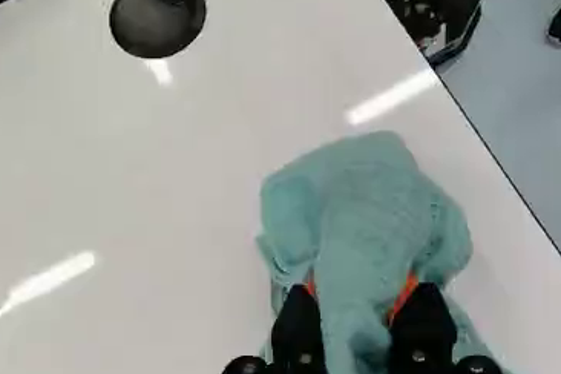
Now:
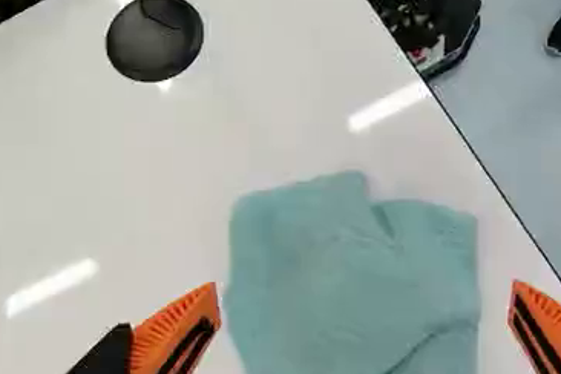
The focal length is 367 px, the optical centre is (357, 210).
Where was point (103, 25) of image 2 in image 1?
[107, 2]
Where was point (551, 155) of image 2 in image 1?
[551, 145]
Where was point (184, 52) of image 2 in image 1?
[187, 29]
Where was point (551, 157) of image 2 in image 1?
[551, 147]
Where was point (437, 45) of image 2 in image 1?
[439, 34]
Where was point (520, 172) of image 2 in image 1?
[520, 162]
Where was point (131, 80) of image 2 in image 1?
[134, 57]
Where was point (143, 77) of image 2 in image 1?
[146, 54]
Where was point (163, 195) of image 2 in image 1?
[167, 170]
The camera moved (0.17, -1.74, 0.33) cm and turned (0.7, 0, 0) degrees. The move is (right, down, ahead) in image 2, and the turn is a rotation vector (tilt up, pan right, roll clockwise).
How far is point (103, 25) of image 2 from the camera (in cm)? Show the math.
In image 1: (107, 2)
Lens distortion: small
Without the rotation = (107, 2) rotated by (-0.7, 0, 0) degrees = (109, 8)
Parallax in y = 8 - 25 = -17 px
Pixels from centre = 8 - 210 = -202 px
Depth = (focal length × move down - pixels from centre × move ahead) / parallax = (367 × (-1.74) - (-202) × 0.33) / (-17) = (-638.58 - (-66.66)) / (-17) = -571.92 / (-17) = 33.6 cm
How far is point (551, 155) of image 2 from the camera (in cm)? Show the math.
In image 1: (551, 145)
Lens distortion: small
Without the rotation = (551, 145) rotated by (-0.7, 0, 0) degrees = (551, 150)
Parallax in y = 150 - 155 = -5 px, too small to triangulate
Depth ≈ 113.6 cm
